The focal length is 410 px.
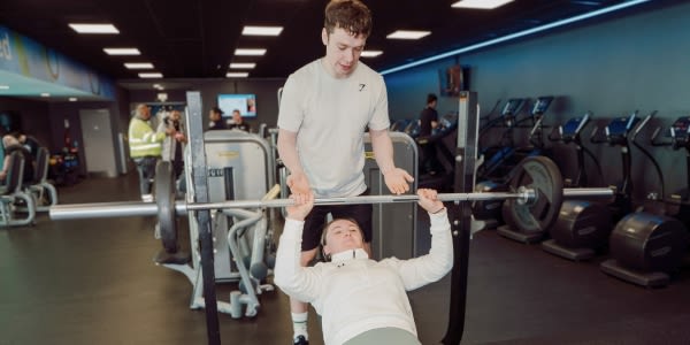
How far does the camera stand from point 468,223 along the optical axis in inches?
65.3

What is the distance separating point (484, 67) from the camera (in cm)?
695

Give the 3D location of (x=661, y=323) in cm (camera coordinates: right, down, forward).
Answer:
(174, 83, 223)

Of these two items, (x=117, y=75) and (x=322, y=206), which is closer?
(x=322, y=206)

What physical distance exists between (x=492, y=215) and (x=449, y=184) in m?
1.67

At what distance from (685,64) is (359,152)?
4007mm

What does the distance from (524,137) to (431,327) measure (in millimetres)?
4542

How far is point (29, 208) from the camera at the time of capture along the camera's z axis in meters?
4.92

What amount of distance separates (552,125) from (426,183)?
6.01 feet

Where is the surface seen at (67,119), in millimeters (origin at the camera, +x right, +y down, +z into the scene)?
(-6594, -1270, 9672)

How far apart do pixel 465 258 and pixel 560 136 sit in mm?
3564

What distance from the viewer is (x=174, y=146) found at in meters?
4.29

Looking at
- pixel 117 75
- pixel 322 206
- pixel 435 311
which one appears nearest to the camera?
pixel 322 206

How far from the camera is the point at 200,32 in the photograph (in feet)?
17.5

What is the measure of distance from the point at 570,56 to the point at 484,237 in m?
2.79

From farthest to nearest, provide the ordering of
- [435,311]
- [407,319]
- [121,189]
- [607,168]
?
[121,189], [607,168], [435,311], [407,319]

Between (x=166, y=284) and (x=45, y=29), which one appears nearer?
(x=166, y=284)

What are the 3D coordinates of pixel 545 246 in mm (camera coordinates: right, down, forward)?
(1796, 664, 3646)

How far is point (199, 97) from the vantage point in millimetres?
1342

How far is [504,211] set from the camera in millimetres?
4250

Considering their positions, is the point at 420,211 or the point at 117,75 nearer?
the point at 420,211

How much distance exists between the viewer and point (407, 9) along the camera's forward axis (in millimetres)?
4430

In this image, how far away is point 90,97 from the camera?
28.9 feet
